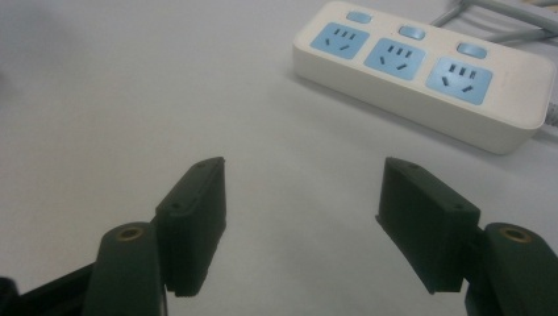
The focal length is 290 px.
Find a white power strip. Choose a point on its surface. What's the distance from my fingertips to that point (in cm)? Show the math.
Where the fingertips would meet: pixel (301, 174), depth ≈ 11.2 cm
White power strip: pixel (467, 86), depth ≈ 17.9 cm
Forward = object depth − fingertip depth = 17.9 − 11.2 = 6.7 cm
Right of the fingertips ≈ 11.0 cm
Down from the fingertips ≈ -5.2 cm
Total distance = √(forward² + right² + down²) = √(6.7² + 11.0² + (-5.2)²) = 13.9 cm
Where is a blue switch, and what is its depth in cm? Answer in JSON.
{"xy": [470, 49], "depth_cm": 19.6}
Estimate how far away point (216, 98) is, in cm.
22.7
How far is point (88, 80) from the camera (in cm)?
24.7
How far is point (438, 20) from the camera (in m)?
0.256
